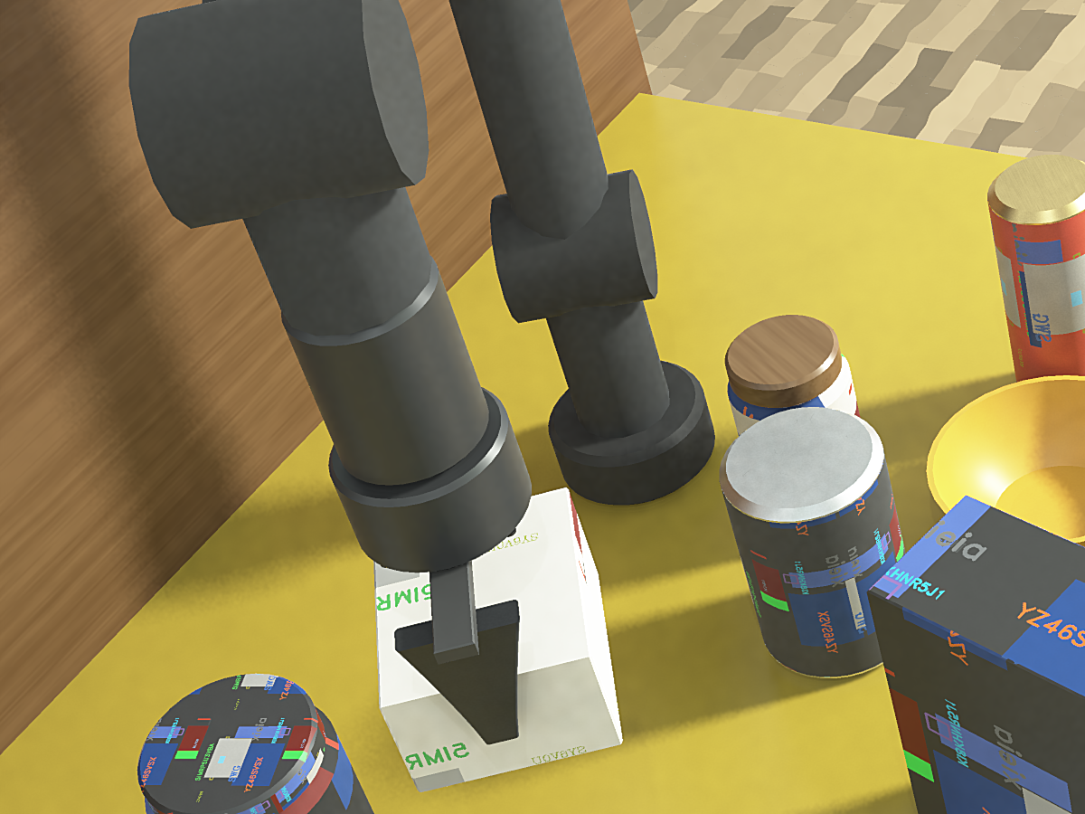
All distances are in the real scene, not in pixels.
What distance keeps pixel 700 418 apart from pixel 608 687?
0.398 meters

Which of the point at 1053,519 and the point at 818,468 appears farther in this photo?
the point at 1053,519

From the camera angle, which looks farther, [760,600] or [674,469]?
[674,469]

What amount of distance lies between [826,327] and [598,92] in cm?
40.4

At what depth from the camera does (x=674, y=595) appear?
111.1cm

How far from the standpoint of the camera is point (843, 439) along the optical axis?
3.282 ft

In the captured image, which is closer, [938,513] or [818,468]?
[818,468]

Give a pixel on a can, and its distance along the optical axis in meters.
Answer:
(813, 534), 0.979 meters

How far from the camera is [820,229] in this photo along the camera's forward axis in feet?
4.289

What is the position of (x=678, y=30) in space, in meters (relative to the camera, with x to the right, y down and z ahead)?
(0.178, -0.493, 2.944)

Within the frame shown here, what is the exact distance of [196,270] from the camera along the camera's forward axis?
3.883ft

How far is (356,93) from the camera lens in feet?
2.038

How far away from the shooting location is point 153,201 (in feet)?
3.767

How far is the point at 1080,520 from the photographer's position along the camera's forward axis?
1074mm

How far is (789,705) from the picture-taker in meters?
1.038

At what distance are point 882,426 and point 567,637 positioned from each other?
0.447 meters

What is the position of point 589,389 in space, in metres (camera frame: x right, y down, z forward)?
(0.024, -0.009, 1.139)

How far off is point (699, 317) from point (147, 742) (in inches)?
17.59
